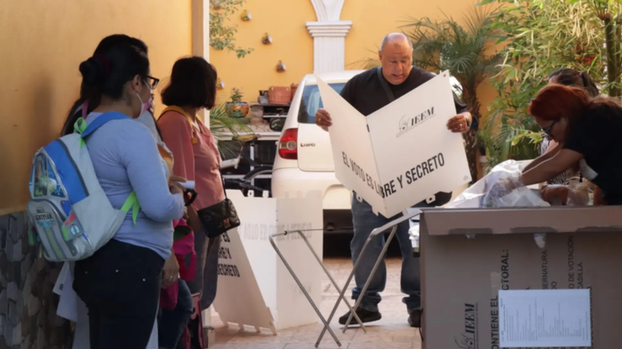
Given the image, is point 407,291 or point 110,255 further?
point 407,291

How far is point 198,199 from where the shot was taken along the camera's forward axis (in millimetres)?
4488

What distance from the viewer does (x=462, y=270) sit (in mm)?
3393

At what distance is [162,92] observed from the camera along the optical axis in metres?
4.52

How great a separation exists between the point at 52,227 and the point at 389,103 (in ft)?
8.15

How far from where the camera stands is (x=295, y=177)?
8219 mm

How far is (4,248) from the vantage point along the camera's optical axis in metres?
3.21

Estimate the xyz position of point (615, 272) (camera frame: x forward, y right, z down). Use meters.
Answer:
(3.42, 1.16, 0.38)

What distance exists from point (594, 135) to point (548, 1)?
4653mm

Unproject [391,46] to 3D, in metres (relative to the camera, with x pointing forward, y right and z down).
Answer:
(5.75, 0.52, -0.82)

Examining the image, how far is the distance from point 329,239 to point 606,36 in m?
4.54

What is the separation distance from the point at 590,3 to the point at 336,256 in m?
3.90

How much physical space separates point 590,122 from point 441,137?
1.76 metres

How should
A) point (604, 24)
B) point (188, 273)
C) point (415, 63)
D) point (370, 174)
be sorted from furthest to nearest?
point (415, 63)
point (604, 24)
point (370, 174)
point (188, 273)

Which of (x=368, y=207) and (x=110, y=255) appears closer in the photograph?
(x=110, y=255)

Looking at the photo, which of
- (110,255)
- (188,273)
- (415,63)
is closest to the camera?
(110,255)

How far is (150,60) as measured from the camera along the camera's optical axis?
523 centimetres

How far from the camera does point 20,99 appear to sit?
11.2ft

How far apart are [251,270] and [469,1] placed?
1085cm

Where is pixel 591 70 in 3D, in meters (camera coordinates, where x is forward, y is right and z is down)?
(7.41, 2.32, -0.87)

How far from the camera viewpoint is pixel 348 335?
572 centimetres

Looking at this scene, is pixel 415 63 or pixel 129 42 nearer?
pixel 129 42

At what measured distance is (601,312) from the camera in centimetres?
342
